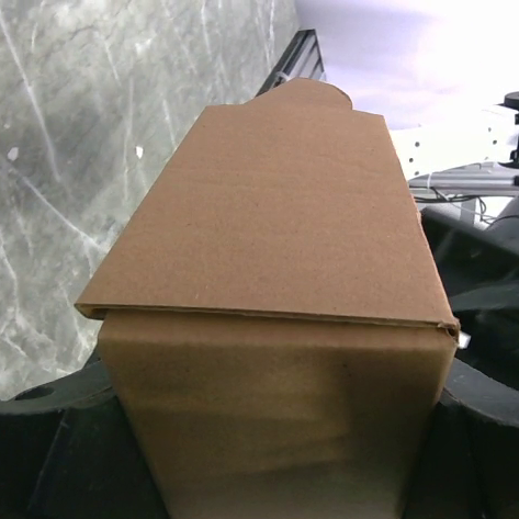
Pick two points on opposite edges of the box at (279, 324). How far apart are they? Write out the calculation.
Physical size ≈ 5.7 cm
Edge pixels: (113, 384), (436, 268)
Size in pixels = √((436 - 113)² + (384 - 268)²) = 343 px
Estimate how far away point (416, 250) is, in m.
0.08
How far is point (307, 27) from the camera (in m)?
0.69
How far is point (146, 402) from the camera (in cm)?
7.2
